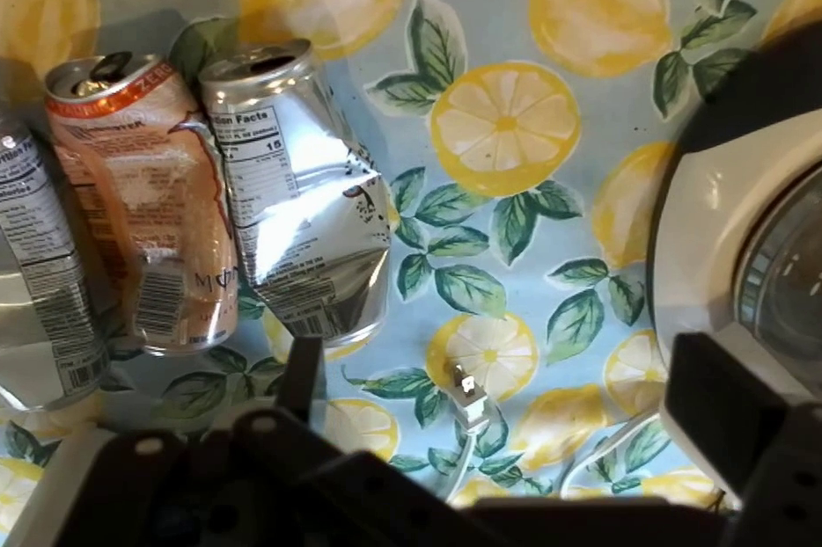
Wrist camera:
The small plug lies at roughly 16.4 inches from the camera.
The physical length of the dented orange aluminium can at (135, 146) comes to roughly 5.8 inches.
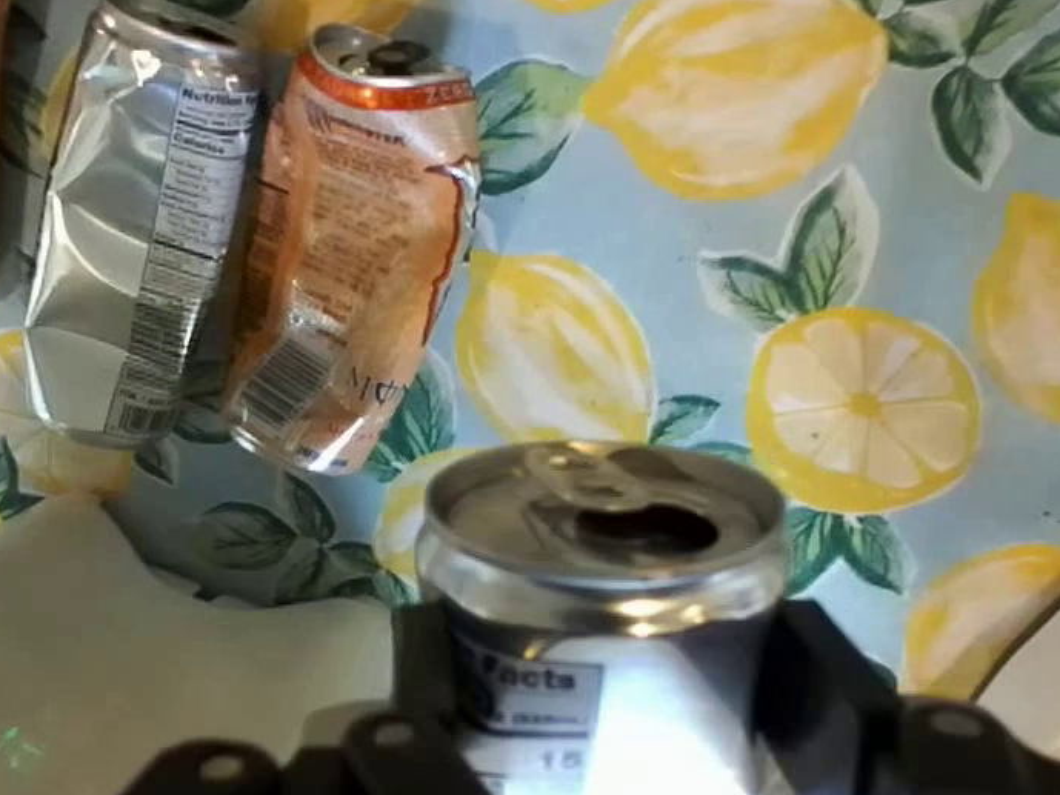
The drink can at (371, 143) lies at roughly 14.4 inches from the camera.
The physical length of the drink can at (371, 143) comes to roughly 5.8 inches.
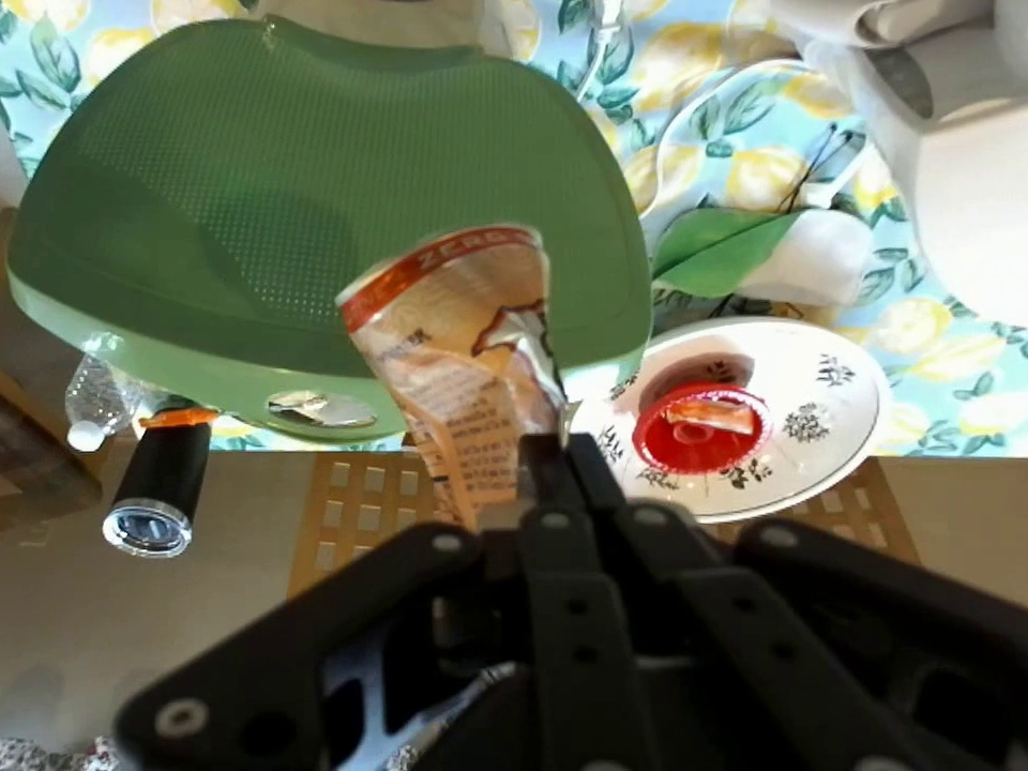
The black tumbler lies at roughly 33.7 inches from the camera.
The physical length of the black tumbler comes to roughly 5.9 inches.
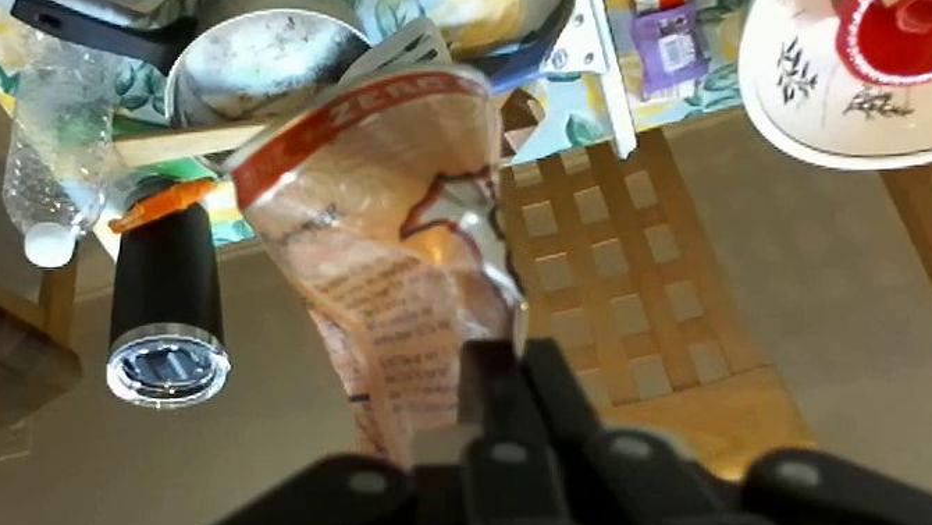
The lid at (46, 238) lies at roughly 25.0 inches from the camera.
